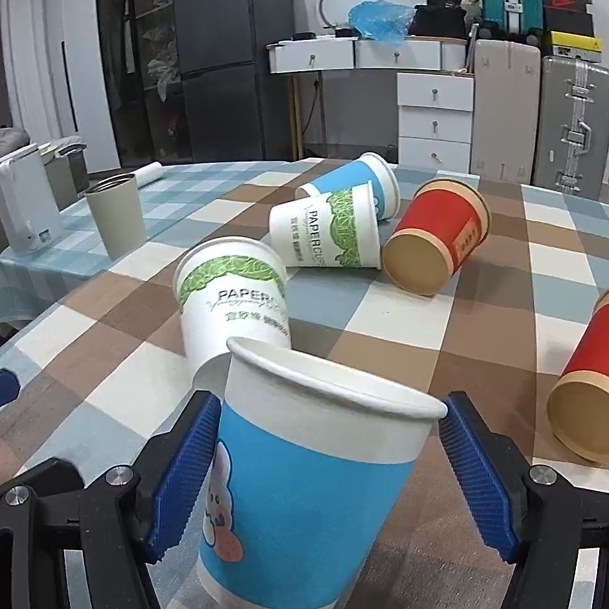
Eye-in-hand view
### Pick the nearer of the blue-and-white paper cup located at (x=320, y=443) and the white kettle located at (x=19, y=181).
The blue-and-white paper cup is in front.

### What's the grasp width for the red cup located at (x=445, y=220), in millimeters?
Around 57 millimeters, I'd say.

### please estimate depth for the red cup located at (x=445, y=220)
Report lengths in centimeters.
Around 27 centimeters.

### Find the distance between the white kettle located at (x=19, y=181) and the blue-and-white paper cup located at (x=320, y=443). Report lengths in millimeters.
833 millimeters

